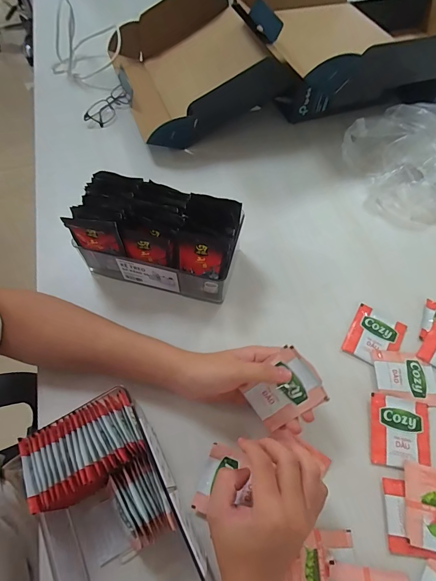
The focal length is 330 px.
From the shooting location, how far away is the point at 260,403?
36.3 cm

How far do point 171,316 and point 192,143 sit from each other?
1.137ft

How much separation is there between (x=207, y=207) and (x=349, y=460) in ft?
1.11

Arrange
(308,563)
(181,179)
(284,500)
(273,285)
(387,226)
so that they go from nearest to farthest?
(284,500) < (308,563) < (273,285) < (387,226) < (181,179)

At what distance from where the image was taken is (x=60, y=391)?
40.9 cm

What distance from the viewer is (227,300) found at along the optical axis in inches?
18.44

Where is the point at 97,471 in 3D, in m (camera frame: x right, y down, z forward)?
(-0.107, 0.161, 0.296)

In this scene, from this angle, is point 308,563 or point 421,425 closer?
point 308,563

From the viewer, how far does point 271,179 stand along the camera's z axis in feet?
1.97

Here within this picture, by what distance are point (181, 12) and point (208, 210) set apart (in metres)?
0.58

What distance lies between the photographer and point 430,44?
552mm

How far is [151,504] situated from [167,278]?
252mm

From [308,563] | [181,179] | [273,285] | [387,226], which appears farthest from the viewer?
[181,179]

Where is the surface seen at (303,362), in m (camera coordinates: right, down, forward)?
(0.090, 0.076, 0.353)

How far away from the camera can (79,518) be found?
0.34 metres

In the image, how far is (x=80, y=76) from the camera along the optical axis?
28.58 inches

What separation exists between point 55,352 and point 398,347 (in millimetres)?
428

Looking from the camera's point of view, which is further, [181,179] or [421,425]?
[181,179]

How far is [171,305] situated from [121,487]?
229mm

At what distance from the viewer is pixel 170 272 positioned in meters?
0.43

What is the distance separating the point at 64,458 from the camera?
307 mm

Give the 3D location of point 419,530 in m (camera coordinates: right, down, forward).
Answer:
(0.201, 0.239, 0.333)

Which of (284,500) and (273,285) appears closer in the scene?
(284,500)
